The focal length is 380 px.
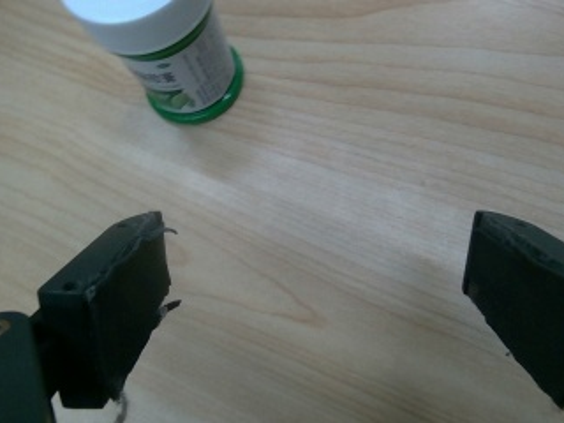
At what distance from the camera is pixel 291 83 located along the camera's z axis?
0.475 ft

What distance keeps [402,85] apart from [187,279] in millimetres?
103

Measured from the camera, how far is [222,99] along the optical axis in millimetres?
141

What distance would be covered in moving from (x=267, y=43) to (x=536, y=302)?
0.419 feet

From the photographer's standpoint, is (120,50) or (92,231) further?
(92,231)

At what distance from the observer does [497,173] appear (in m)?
0.126

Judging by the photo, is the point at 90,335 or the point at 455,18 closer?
the point at 90,335

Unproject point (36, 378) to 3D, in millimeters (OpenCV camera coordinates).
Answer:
(-33, 22, 51)

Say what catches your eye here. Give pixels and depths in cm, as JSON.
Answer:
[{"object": "bottle", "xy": [177, 60], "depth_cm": 11.4}]

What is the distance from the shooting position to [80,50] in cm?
16.2

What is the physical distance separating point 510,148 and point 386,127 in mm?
41

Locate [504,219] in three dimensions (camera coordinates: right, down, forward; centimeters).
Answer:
(4.9, 0.2, 8.4)

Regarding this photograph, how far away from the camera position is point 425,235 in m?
0.124

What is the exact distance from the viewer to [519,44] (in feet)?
0.451

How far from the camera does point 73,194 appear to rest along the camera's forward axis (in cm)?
14.4

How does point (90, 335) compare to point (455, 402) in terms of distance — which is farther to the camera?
point (455, 402)

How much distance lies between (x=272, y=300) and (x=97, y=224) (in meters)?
0.070

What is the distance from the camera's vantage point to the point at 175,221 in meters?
0.136
